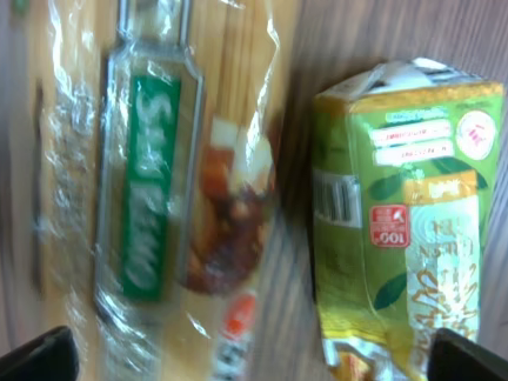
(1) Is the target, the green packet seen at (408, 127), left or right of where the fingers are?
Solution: Right, as far as I can tell.
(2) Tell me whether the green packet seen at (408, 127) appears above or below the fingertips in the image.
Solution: The green packet seen at (408, 127) appears above the fingertips in the image.
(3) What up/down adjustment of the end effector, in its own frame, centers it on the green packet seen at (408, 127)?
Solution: It's 45 millimeters up.
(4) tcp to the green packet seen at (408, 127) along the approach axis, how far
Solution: Roughly 47 millimeters.
